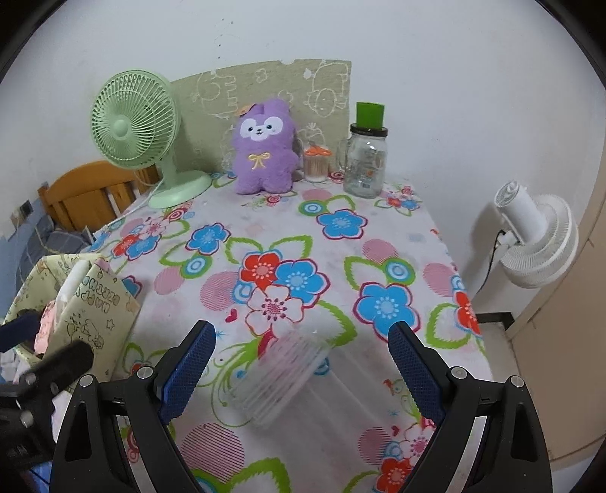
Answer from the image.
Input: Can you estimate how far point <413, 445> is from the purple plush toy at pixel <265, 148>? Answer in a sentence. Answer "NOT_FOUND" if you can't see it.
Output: I'd say 514 millimetres.
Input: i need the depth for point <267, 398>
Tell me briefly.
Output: About 188 millimetres.
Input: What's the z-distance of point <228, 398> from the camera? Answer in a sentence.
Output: It's 186 millimetres away.
